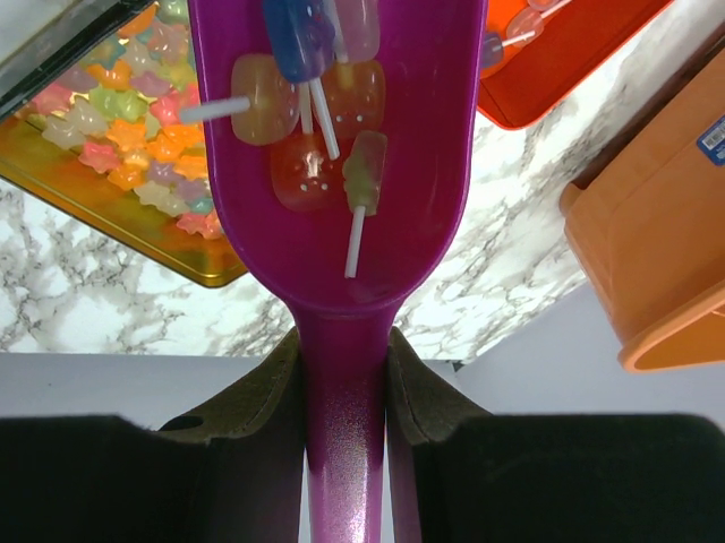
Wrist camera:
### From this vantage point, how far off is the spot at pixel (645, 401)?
0.557 m.

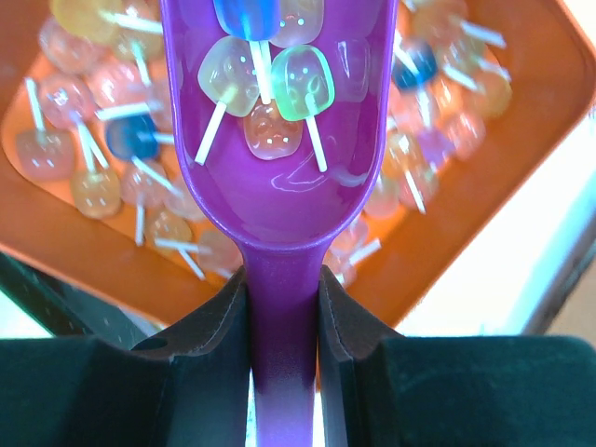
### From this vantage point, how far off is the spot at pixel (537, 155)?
0.152 m.

